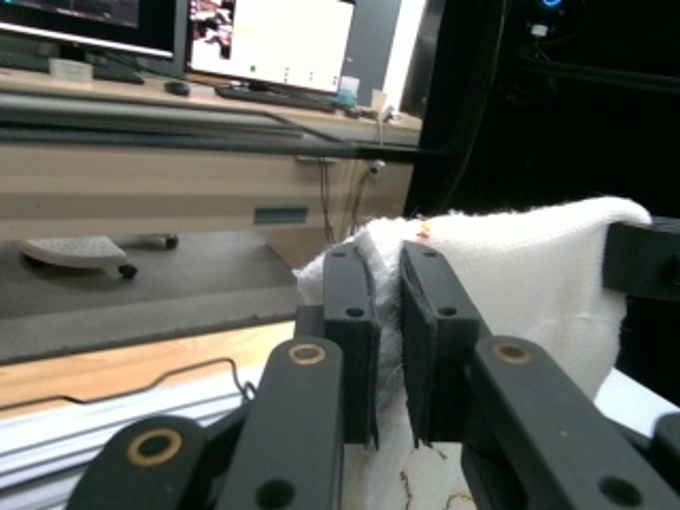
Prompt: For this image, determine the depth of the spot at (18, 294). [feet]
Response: 5

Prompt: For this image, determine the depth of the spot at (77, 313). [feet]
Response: 5

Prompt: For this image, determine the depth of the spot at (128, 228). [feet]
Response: 5

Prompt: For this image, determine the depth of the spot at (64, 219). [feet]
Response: 4

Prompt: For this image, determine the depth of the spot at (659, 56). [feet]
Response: 4

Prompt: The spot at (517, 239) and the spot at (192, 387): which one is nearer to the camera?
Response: spot at (517, 239)

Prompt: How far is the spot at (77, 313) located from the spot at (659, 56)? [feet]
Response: 6

